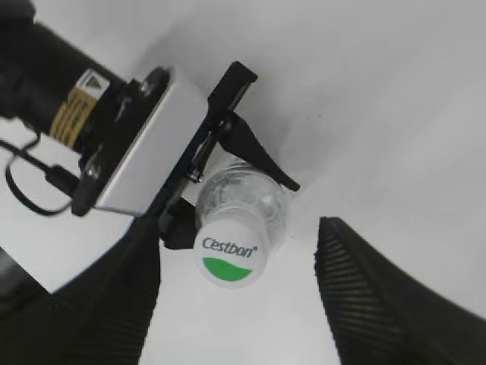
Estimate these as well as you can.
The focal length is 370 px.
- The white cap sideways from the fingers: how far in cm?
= left: 0.3
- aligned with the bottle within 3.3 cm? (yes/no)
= Yes.
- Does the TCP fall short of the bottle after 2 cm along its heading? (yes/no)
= Yes.
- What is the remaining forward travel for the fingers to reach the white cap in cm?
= 2.8
